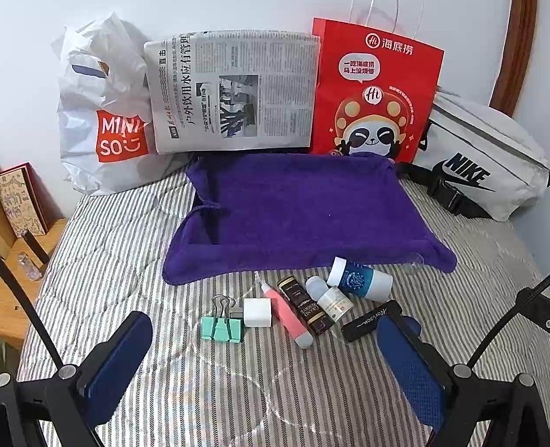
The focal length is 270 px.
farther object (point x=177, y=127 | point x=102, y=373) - point x=177, y=127
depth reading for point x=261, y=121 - 41.4 cm
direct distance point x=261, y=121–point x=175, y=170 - 18.3 cm
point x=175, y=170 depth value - 46.4 cm
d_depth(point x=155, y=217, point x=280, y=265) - 6.2 cm
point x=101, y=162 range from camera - 35.4 cm
